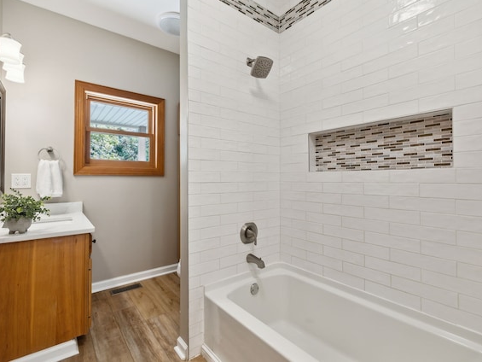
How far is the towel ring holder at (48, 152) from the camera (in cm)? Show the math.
Edge pixels: (37, 155), (57, 155)
Real size ≈ 19.6 cm
Apparent size = 57 − 37 = 20 px
Focal length ≈ 230 px
Distance from the camera = focal length × real size ÷ apparent size = 230 × 19.6 ÷ 20 = 225.4 cm
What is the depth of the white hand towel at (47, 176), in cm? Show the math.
Edge pixels: (49, 159), (49, 197)
Real size ≈ 34.3 cm
Apparent size = 197 − 159 = 38 px
Distance from the camera = focal length × real size ÷ apparent size = 230 × 34.3 ÷ 38 = 207.6 cm
